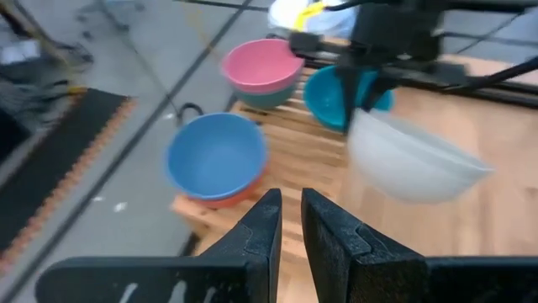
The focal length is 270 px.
Robot, how far forward along the approach axis is the darker bowl at x=273, y=98 from your fingertips? No need to be exact.
Looks like 0.40m.
aim check on the darker bowl at x=273, y=98, tolerance 0.01m
nope
